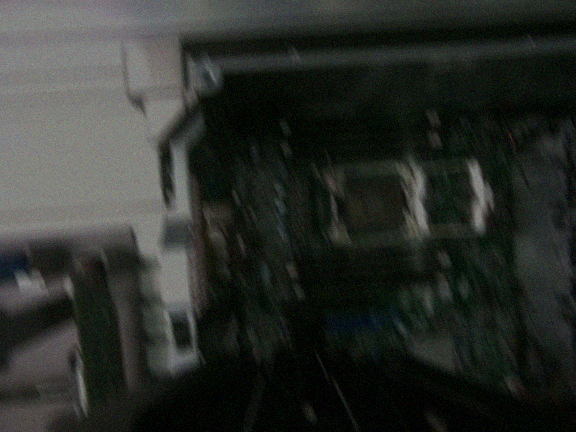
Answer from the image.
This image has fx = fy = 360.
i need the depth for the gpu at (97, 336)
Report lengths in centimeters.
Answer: 30.9
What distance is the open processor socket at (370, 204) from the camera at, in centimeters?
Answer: 35.2
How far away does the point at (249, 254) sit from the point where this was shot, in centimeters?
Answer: 35.1
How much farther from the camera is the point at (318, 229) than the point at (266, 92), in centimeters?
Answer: 8.0
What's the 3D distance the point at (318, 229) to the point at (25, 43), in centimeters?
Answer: 35.5
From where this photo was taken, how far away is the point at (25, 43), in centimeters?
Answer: 36.0
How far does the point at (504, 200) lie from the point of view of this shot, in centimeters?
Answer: 35.8
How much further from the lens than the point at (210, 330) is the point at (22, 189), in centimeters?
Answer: 10.1
